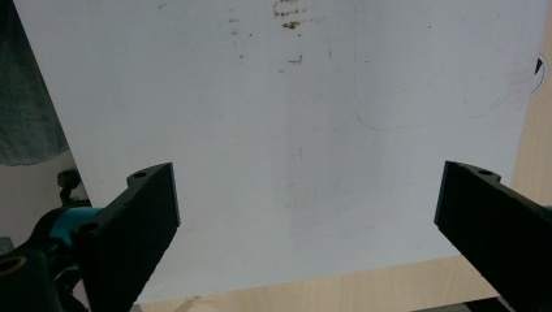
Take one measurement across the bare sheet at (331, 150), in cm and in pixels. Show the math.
Physical size ≈ 51.6 cm
Endpoints: (73, 150), (516, 150)
Apparent size = 516 - 73 = 443 px
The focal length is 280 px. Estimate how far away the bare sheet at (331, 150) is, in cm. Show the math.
Distance from the camera = focal length × physical size / apparent size = 280 × 51.6 / 443 = 32.6 cm
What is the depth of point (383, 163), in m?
0.337
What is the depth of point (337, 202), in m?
0.347
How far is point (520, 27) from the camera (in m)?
0.302
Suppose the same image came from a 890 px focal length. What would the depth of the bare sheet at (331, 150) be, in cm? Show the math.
Distance from the camera = focal length × physical size / apparent size = 890 × 51.6 / 443 = 103.7 cm
